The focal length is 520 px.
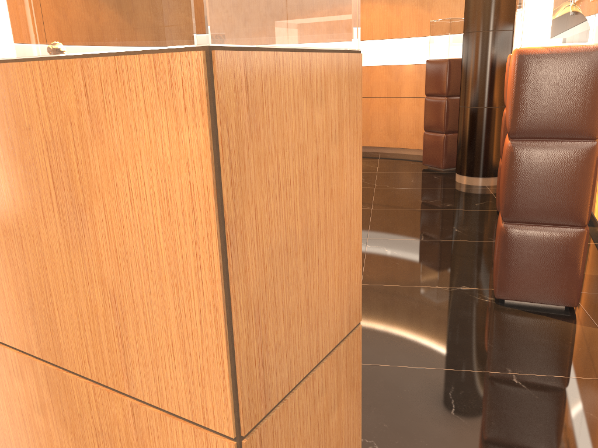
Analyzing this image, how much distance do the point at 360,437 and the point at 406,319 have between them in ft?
6.52

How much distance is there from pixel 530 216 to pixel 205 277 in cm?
272

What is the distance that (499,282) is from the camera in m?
3.14

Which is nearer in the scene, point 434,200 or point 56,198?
point 56,198

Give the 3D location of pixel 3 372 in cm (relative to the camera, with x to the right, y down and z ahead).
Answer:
(-59, 29, 103)

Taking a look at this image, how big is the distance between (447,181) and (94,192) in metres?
6.29

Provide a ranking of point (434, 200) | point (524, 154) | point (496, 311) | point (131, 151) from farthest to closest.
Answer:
point (434, 200) → point (496, 311) → point (524, 154) → point (131, 151)

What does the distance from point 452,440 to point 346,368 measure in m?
1.30

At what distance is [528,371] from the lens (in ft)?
8.15

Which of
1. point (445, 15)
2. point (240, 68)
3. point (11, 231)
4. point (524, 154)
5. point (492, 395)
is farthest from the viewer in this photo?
point (445, 15)

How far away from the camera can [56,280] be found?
841mm

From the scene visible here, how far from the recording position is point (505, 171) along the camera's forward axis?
296 cm

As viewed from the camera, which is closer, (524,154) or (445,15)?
(524,154)

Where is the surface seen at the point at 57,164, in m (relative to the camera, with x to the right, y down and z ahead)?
(-0.35, -0.09, 0.76)

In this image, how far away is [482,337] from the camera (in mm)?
2804

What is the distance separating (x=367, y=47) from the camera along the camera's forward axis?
8578 mm

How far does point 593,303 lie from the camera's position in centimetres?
316

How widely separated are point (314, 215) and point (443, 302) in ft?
8.61

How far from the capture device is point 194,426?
756mm

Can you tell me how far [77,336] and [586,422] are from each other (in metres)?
2.09

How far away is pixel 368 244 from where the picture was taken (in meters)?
4.35

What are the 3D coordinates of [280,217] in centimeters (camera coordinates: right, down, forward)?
(-3, -1, 73)

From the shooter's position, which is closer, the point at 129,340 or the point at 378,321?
the point at 129,340
